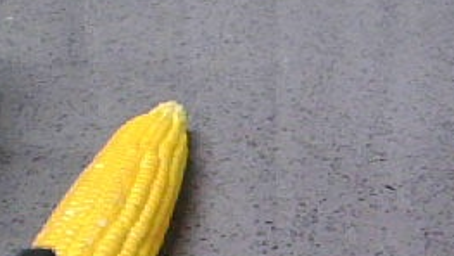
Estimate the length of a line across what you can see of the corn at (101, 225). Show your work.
Actual size: about 4.8 cm
Edges: (57, 207), (158, 248)
Size in pixels = sqrt((158 - 57)^2 + (248 - 207)^2) = 109 px
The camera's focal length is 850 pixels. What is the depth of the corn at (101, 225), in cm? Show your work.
Depth = focal length * actual size / size in pixels = 850 * 4.8 / 109 = 37.4 cm
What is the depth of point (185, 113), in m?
0.483
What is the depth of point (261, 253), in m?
0.419
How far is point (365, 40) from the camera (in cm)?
60.2
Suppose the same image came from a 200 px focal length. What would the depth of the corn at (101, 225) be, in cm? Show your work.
Depth = focal length * actual size / size in pixels = 200 * 4.8 / 109 = 8.8 cm
